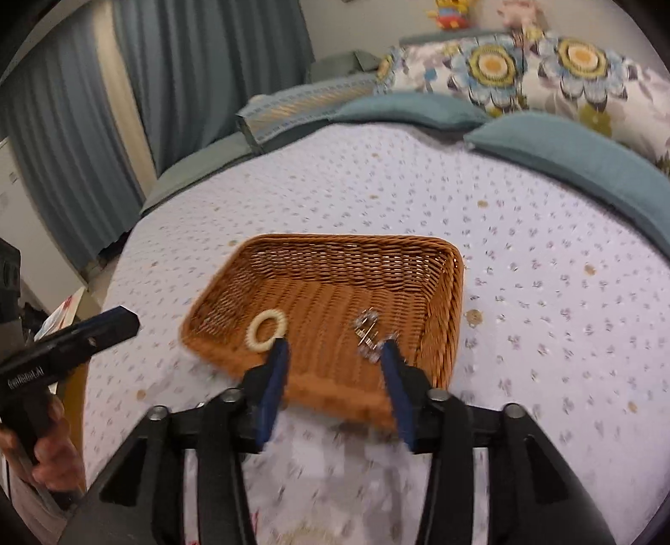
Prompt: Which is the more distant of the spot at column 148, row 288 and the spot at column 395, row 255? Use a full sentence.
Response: For the spot at column 148, row 288 versus the spot at column 395, row 255, the deeper object is the spot at column 148, row 288.

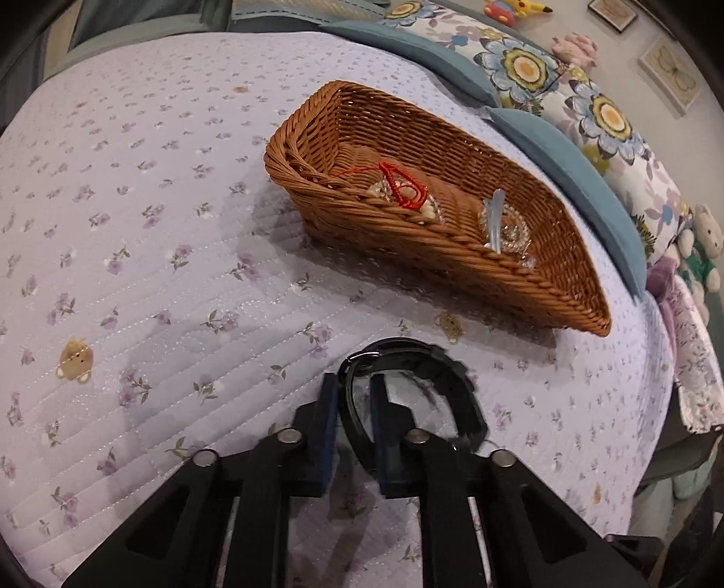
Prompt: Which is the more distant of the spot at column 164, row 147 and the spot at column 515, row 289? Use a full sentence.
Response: For the spot at column 164, row 147 versus the spot at column 515, row 289, the deeper object is the spot at column 164, row 147.

